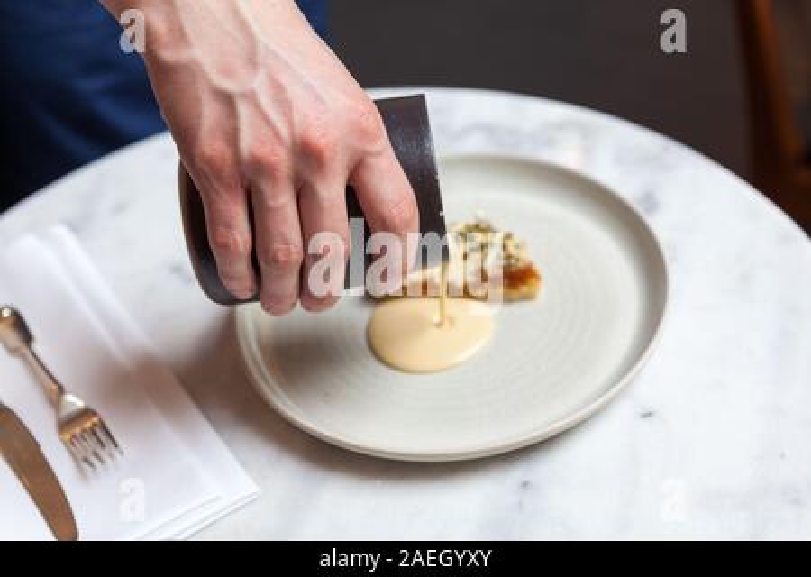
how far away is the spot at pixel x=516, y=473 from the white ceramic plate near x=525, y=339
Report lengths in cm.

9.1

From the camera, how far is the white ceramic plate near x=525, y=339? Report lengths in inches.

37.9

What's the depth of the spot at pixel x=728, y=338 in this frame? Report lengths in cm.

95.8

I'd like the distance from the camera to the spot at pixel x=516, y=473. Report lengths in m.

0.905

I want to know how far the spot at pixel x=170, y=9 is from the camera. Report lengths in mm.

865

